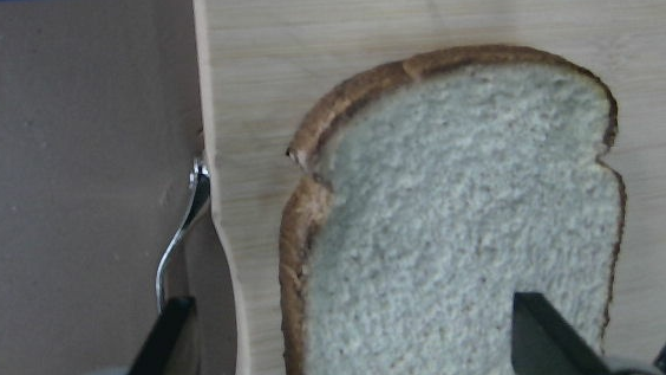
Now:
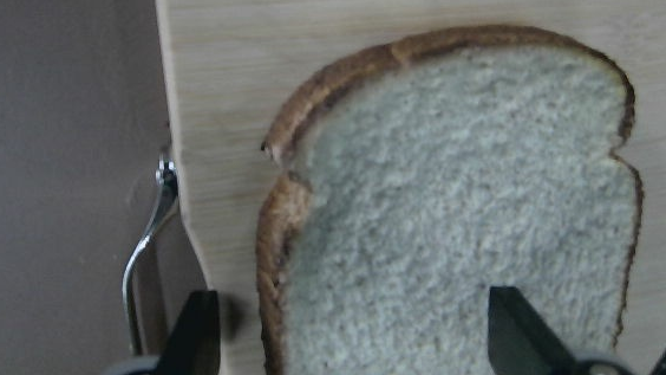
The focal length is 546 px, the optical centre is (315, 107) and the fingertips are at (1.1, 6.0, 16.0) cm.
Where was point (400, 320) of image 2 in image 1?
[409, 311]
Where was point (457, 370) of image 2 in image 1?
[460, 359]
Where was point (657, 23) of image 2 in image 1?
[637, 44]
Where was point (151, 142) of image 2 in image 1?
[184, 147]
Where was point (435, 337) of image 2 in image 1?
[440, 327]
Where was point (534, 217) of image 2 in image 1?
[529, 216]
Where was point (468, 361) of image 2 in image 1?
[469, 350]
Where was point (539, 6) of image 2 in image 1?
[531, 28]
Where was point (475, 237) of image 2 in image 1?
[476, 234]
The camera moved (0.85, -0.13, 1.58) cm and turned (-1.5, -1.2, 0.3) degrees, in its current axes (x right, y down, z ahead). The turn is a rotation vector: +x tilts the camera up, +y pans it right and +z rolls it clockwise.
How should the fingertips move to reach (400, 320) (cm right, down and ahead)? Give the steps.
Same point in image 1: (409, 311)
Lens distortion: small
Without the rotation = (409, 311) rotated by (1.5, 1.2, -0.3) degrees = (421, 295)
Parallax in y = 295 - 320 = -25 px
Pixels from centre = 295 - 107 = 188 px
Depth = (focal length · move down - pixels from centre · move ahead) / parallax = (546 · (-0.13) - 188 · 1.58) / (-25) = (-70.98 - 297.04) / (-25) = -368.02 / (-25) = 14.7 cm
Right of the camera = (x - centre x) · depth / focal length = (400 - 315) · 14.7 / 546 = 2.3 cm
Down from the camera = (y - centre y) · depth / focal length = (320 - 107) · 14.7 / 546 = 5.7 cm
From the fingertips = (right, down, depth) - fingertips = (2.3, 5.7, 14.7) - (1.1, 6.0, 16.0) = (1.2, -0.3, -1.3) cm
Between the fingers? yes
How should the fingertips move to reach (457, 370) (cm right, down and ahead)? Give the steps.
Same point in image 1: (460, 359)
Lens distortion: small
Without the rotation = (460, 359) rotated by (1.5, 1.2, -0.3) degrees = (472, 342)
Parallax in y = 342 - 370 = -28 px
Pixels from centre = 342 - 107 = 235 px
Depth = (focal length · move down - pixels from centre · move ahead) / parallax = (546 · (-0.13) - 235 · 1.58) / (-28) = (-70.98 - 371.3) / (-28) = -442.28 / (-28) = 15.8 cm
Right of the camera = (x - centre x) · depth / focal length = (457 - 315) · 15.8 / 546 = 4.1 cm
Down from the camera = (y - centre y) · depth / focal length = (370 - 107) · 15.8 / 546 = 7.6 cm
From the fingertips = (right, down, depth) - fingertips = (4.1, 7.6, 15.8) - (1.1, 6.0, 16.0) = (3.0, 1.6, -0.2) cm
Between the fingers? maybe
